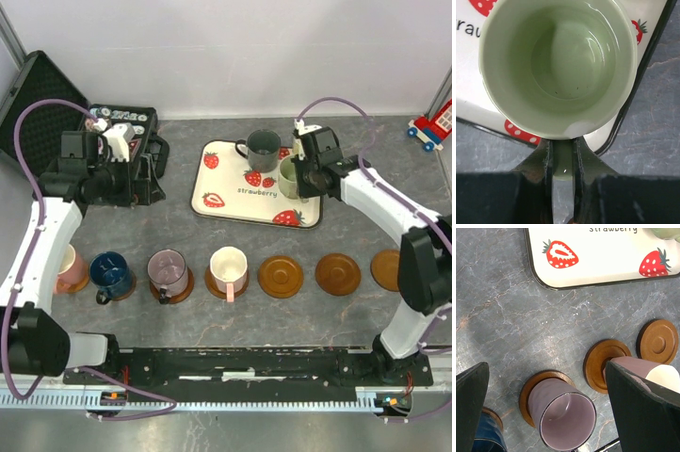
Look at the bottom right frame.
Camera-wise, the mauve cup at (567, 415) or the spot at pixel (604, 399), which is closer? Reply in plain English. The mauve cup at (567, 415), I think.
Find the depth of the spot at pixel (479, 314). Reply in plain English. Close to 0.306 metres.
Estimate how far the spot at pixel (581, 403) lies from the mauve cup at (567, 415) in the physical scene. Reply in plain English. About 0.051 metres.
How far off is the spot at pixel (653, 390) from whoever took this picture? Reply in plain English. It's roughly 0.094 metres from the lens.
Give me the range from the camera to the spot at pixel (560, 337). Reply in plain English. The spot at pixel (560, 337) sits about 0.368 metres away.
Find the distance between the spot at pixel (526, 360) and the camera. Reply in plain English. Approximately 0.346 metres.
